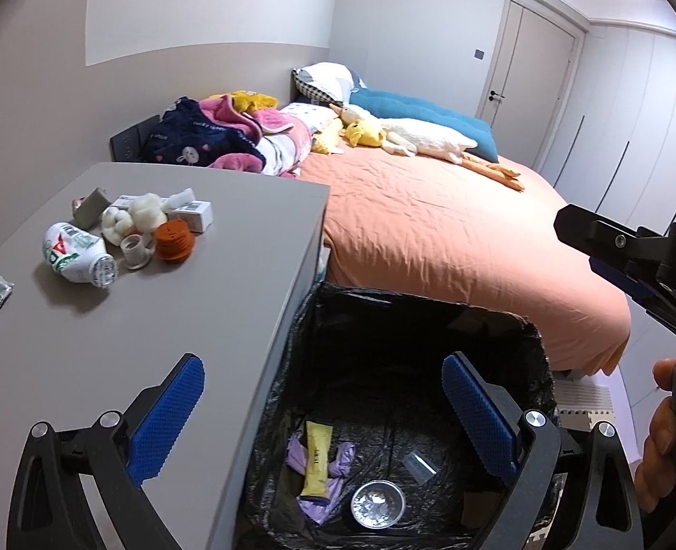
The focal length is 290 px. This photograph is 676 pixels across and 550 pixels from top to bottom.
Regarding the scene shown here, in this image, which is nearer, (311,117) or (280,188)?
(280,188)

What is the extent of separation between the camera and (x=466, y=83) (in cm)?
223.6

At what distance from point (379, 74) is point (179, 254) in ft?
9.34

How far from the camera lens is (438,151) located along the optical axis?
1.42 m

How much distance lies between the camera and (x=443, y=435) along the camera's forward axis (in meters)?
0.45

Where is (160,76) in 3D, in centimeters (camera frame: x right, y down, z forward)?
(-43.4, -50.2, 50.6)

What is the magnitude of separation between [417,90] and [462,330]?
9.059ft

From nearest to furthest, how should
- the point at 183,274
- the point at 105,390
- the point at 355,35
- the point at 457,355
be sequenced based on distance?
the point at 457,355, the point at 105,390, the point at 183,274, the point at 355,35

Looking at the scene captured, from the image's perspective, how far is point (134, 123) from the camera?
1.609ft

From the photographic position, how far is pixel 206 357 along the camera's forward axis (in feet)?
0.68

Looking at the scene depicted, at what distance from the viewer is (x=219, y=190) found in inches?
14.83

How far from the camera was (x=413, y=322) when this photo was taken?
425mm

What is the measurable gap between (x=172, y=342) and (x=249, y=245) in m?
0.14

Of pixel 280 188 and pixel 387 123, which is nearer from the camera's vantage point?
pixel 280 188

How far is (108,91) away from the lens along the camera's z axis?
1.215 ft

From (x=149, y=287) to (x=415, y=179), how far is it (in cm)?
116.7

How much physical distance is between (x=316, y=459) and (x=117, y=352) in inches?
13.01

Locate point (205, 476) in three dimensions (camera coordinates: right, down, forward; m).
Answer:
(-0.085, 0.130, 0.142)

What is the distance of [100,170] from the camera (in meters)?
0.40

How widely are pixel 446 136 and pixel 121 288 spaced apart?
164.2cm

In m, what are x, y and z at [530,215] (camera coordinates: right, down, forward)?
(0.946, -0.296, 1.191)

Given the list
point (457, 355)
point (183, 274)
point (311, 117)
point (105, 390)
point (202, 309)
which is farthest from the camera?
point (311, 117)

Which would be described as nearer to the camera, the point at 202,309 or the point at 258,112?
the point at 202,309
